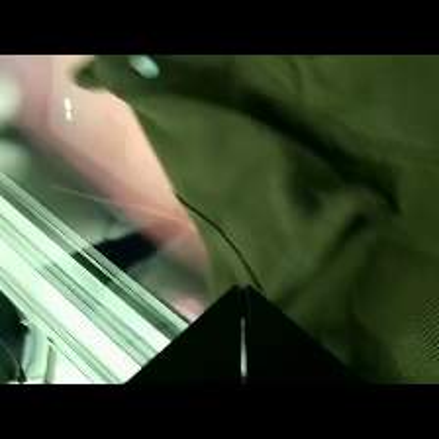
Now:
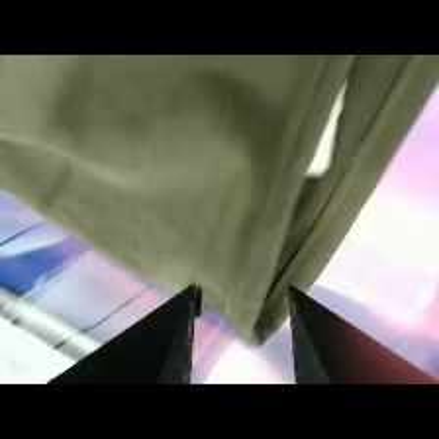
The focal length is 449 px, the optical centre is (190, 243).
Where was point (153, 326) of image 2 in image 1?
on the gripper
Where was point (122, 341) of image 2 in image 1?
on the gripper
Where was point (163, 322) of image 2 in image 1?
on the gripper
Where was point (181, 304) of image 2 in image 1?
on the gripper
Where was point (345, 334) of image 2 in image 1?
on the gripper
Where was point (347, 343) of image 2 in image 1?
on the gripper
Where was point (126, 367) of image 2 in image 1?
on the gripper
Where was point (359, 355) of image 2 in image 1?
on the gripper
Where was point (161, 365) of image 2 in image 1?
on the gripper
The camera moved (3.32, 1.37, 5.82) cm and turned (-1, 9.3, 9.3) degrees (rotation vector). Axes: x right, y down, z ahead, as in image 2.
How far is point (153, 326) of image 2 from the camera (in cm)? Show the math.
Same point in image 1: it moves with the camera, so can't triangulate
Depth by eye ≈ 12.9 cm
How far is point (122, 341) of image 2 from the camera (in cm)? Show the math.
Same point in image 1: it moves with the camera, so can't triangulate
Depth by eye ≈ 11.9 cm
